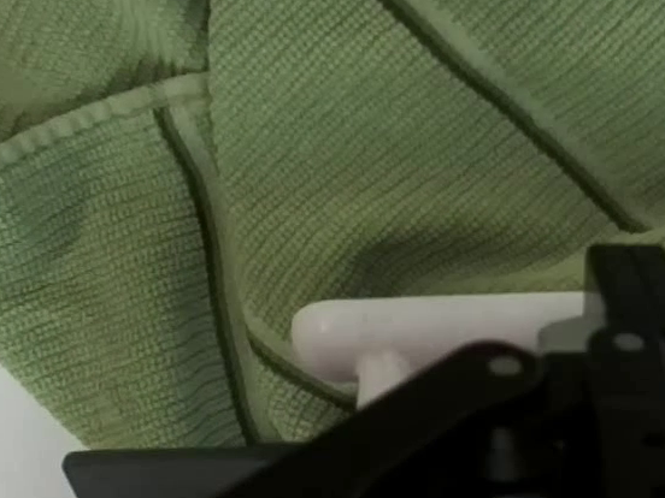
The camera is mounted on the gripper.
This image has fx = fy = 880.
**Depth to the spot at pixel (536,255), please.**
22.2 centimetres

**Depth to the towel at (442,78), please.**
20.8 centimetres

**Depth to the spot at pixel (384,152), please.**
21.9 centimetres

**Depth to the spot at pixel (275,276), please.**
22.4 centimetres

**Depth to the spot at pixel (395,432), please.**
10.6 centimetres

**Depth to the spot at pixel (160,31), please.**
22.3 centimetres

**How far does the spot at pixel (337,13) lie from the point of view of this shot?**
20.6 centimetres

